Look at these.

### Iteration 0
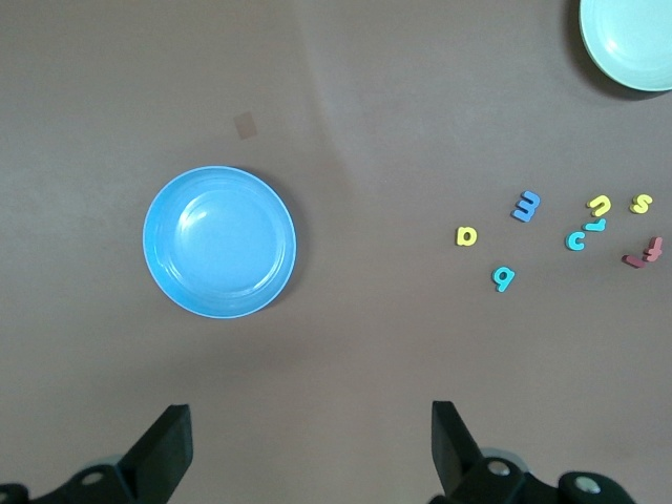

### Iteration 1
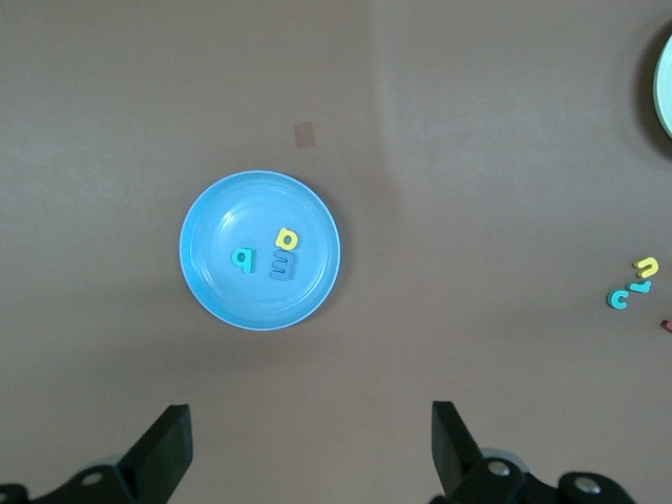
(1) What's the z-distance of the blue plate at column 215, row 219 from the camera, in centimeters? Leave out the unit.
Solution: 51.0
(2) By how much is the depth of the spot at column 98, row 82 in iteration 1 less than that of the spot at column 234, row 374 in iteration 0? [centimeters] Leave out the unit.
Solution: 8.1
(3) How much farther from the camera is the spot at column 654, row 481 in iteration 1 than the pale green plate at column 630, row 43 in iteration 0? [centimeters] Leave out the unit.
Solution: 7.4
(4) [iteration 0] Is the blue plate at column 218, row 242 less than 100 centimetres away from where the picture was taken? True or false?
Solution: True.
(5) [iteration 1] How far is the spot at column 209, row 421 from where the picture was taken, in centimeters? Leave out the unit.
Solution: 55.5
